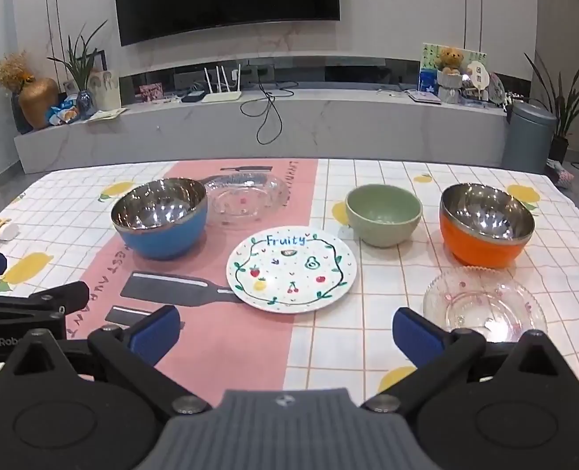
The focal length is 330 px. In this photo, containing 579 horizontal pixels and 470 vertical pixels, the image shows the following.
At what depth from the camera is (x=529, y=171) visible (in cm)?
124.2

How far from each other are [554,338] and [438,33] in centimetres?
164.5

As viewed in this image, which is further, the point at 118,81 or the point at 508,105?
the point at 118,81

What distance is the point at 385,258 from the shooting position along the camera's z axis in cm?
38.3

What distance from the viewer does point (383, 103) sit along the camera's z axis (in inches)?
54.65

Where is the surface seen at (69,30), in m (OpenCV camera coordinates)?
(-1.353, -1.252, 1.402)

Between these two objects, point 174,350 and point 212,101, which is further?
point 212,101

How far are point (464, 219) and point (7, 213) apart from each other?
85.6cm

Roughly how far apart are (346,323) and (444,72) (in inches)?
60.20

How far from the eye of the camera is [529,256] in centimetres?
36.5

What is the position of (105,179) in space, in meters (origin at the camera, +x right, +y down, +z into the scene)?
(-0.388, -0.117, 0.615)

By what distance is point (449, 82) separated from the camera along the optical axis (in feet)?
4.510

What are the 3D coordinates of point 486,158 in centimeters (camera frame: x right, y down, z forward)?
(100.6, -38.5, 144.7)

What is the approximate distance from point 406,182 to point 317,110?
1033mm

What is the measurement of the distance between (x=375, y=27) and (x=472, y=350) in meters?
1.731

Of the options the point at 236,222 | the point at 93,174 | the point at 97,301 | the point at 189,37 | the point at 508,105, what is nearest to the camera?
the point at 97,301

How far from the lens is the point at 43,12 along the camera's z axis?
51.31 inches

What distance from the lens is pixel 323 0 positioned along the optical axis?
1.254m

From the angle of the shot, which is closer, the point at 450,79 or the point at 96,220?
the point at 96,220

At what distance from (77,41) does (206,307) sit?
2056 mm

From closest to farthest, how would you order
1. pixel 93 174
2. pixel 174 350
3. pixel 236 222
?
pixel 174 350, pixel 236 222, pixel 93 174

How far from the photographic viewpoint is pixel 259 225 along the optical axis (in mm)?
452

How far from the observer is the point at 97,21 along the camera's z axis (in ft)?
4.541
